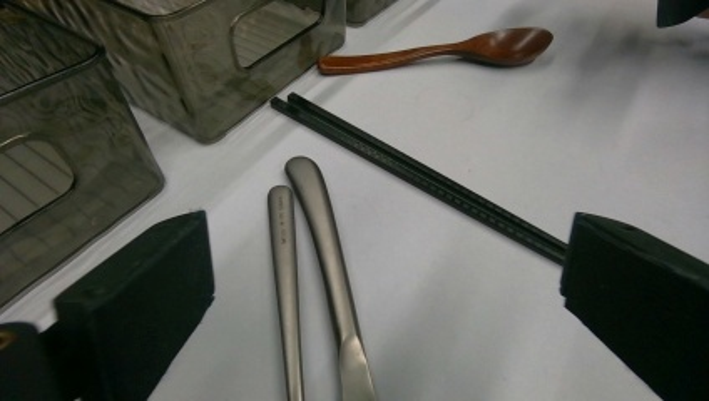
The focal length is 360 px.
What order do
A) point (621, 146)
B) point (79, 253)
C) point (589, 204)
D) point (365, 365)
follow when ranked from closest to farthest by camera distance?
point (365, 365)
point (79, 253)
point (589, 204)
point (621, 146)

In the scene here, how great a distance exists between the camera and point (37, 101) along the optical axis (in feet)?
0.42

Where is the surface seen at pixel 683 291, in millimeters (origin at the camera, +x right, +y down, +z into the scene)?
(55, 15, 61)

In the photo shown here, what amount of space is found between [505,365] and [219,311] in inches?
4.76

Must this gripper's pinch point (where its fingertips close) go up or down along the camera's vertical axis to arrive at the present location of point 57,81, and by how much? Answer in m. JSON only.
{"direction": "up", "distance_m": 0.051}

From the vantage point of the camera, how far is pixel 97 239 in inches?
6.91

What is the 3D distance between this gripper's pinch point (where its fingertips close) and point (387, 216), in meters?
0.08

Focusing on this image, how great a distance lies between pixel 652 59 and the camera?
0.968 feet

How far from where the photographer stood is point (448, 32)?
0.31 metres

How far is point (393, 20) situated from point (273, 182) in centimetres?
21.0

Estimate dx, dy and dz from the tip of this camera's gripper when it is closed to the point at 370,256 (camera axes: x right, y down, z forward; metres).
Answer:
(-0.002, 0.019, 0.062)

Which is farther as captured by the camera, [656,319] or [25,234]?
[25,234]

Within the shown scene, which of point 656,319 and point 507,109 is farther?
point 507,109

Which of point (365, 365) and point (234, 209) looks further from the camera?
point (234, 209)

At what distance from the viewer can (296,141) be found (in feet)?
0.73

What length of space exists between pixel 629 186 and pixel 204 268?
0.762ft

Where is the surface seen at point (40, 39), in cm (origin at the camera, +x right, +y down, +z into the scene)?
(-14.7, -7.6, 16.9)

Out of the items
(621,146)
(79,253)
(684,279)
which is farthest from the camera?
(621,146)

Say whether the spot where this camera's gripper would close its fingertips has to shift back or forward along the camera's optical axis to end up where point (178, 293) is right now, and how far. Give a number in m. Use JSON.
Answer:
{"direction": "back", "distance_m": 0.039}

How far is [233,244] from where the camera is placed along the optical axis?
17.7cm

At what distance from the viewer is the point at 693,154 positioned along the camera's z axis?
0.744 feet

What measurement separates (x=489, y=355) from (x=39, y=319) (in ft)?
0.61

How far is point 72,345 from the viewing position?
0.173 ft

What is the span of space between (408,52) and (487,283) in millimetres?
184

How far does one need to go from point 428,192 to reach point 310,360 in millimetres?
106

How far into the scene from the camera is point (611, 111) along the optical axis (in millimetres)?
253

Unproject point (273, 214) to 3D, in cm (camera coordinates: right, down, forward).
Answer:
(-4.1, 0.7, 18.4)
